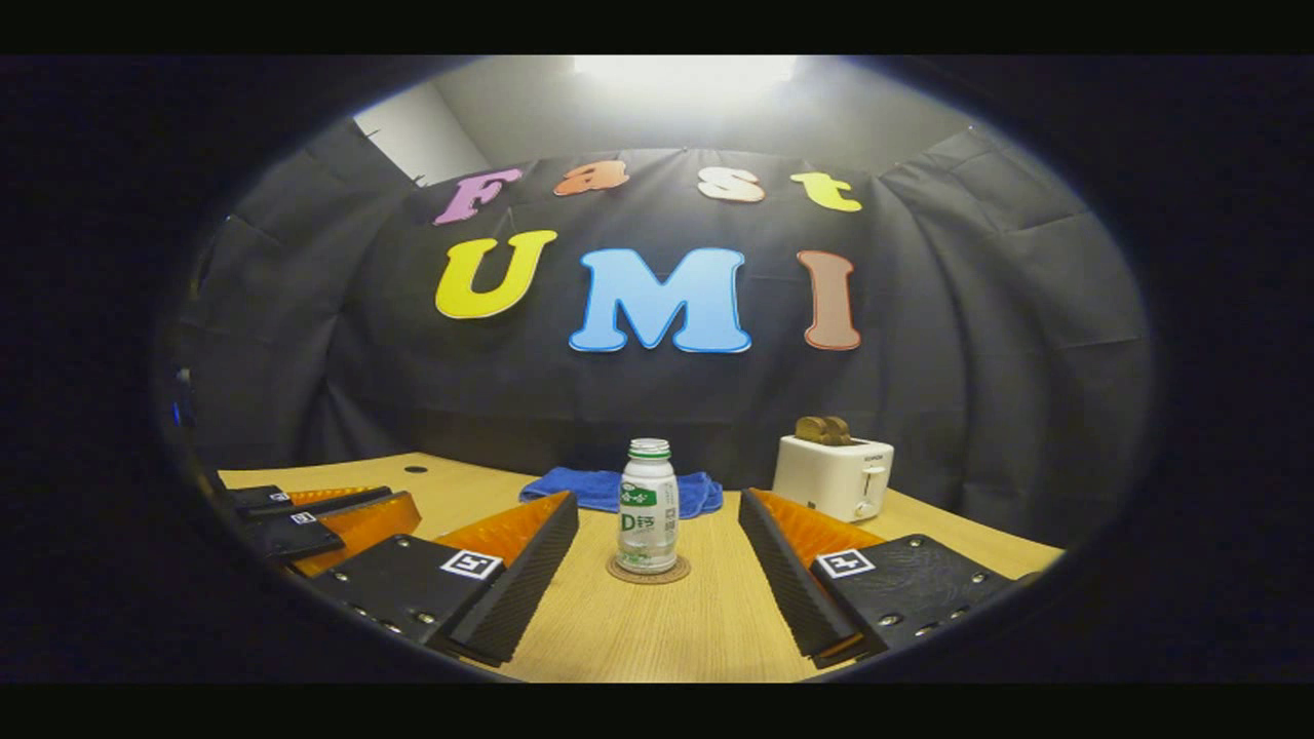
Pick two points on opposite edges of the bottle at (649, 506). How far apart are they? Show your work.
True size: about 5.7 cm
Edges: (619, 506), (678, 507)
Apparent size = sqrt((678 - 619)^2 + (507 - 506)^2) = 59 px
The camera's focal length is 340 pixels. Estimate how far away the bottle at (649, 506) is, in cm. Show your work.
Depth = focal length * true size / apparent size = 340 * 5.7 / 59 = 32.8 cm
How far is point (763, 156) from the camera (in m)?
0.636
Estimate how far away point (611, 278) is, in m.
0.648
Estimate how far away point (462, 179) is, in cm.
78.8
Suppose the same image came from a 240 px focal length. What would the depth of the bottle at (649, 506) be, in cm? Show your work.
Depth = focal length * true size / apparent size = 240 * 5.7 / 59 = 23.2 cm
